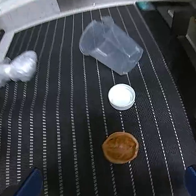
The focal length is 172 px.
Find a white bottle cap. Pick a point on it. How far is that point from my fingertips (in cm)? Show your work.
Where the fingertips would meet: at (113, 167), depth ≈ 12.9 cm
White bottle cap: at (121, 96), depth ≈ 20.8 cm
Ahead = object depth − fingertip depth = 20.8 − 12.9 = 7.9 cm
Right of the fingertips ≈ 1.0 cm
Down from the fingertips ≈ -6.5 cm
Straight-line distance = √(ahead² + right² + down²) = √(7.9² + 1.0² + (-6.5)²) = 10.3 cm
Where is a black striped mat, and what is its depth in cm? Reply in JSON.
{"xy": [68, 151], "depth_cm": 19.8}
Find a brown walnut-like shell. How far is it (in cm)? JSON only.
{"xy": [119, 147], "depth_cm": 18.0}
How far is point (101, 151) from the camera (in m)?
0.194
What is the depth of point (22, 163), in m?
0.197
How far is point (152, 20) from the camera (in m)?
0.288
